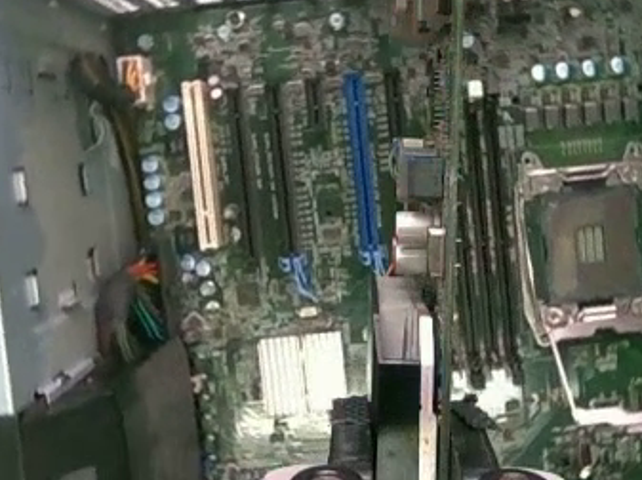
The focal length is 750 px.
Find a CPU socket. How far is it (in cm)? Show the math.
Pixel: (591, 256)
Edges: (581, 167), (602, 327)
Apparent size = sqrt((602 - 581)^2 + (327 - 167)^2) = 161 px
Real size ≈ 8.4 cm
Depth = focal length * real size / apparent size = 750 * 8.4 / 161 = 39.1 cm
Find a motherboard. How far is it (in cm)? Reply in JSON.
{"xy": [608, 347], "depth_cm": 39.8}
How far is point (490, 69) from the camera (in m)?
0.39
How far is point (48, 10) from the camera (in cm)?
31.3
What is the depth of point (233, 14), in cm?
38.9
